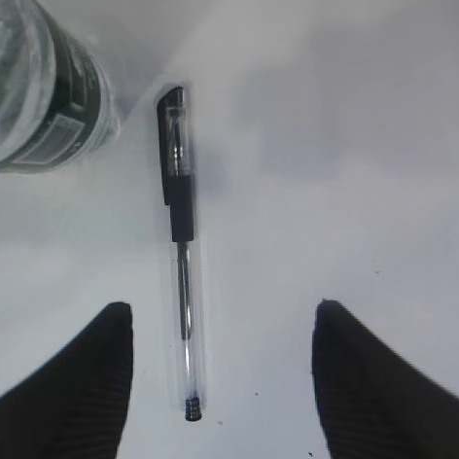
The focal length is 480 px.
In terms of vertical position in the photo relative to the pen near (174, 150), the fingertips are further down.
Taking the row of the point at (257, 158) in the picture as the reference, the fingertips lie below it.
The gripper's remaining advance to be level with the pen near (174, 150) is 11cm.
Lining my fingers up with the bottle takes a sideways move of 5cm left.
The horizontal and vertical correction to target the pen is 2cm left and 2cm up.
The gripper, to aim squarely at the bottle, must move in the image up.
